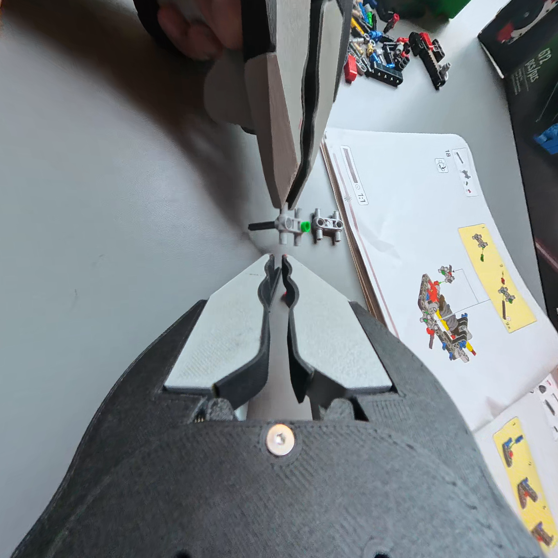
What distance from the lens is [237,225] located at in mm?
157

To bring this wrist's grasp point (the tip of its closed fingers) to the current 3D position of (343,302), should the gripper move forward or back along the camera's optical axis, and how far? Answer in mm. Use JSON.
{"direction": "back", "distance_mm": 57}

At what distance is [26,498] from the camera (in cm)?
10.1

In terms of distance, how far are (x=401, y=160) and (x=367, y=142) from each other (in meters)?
0.040

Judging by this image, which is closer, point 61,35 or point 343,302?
point 343,302

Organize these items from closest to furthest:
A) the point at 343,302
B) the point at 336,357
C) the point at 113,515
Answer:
the point at 113,515, the point at 336,357, the point at 343,302

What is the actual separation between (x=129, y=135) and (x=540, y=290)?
16.54 inches

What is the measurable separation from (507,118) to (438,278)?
0.959ft

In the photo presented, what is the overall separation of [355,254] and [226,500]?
17.1 cm

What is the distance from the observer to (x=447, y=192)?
239 mm

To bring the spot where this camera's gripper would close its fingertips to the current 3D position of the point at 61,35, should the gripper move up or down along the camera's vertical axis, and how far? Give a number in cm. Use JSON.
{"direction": "up", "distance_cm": 13.3}

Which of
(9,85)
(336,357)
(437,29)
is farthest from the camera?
(437,29)

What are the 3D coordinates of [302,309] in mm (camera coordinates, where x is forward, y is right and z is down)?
(92, 9, 12)

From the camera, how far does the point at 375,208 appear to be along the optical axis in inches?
7.77

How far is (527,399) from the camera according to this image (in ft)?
0.704

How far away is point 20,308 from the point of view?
0.112 m

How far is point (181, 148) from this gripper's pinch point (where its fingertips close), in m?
0.096

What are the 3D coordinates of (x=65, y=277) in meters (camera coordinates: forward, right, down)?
(0.120, -0.110, -0.001)

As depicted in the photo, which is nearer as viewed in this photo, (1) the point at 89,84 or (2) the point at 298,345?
(2) the point at 298,345

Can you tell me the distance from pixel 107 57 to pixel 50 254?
0.131 meters

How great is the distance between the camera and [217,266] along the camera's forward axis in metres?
0.148

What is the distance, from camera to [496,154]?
0.287 metres

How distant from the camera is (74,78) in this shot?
0.457 ft

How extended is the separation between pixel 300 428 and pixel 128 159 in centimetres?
16.8

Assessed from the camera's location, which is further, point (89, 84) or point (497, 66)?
point (497, 66)

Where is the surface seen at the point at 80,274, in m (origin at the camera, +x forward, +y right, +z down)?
(0.123, -0.104, -0.002)

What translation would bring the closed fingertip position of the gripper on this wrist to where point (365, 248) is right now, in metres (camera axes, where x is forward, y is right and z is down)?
(0.030, 0.068, -0.009)
